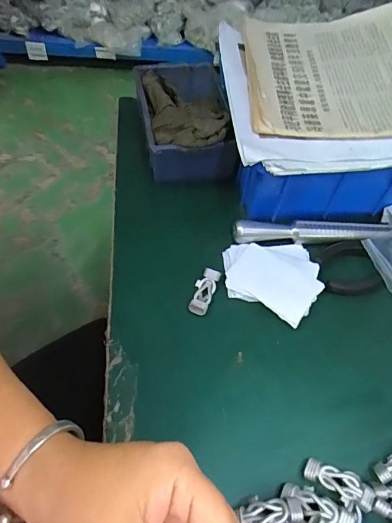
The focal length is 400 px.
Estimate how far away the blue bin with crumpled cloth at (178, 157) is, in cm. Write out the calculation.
Opposite edges: (185, 64), (185, 180)
Physical size: about 12.8 cm
Size in the image = 180 - 64 = 116 px
Depth = focal length * physical size / size in the image = 400 * 12.8 / 116 = 44.1 cm
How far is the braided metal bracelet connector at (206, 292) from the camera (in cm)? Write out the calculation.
Opposite edges: (212, 269), (195, 314)
Physical size: about 4.4 cm
Size in the image = sqrt((212 - 195)^2 + (314 - 269)^2) = 48 px
Depth = focal length * physical size / size in the image = 400 * 4.4 / 48 = 36.7 cm
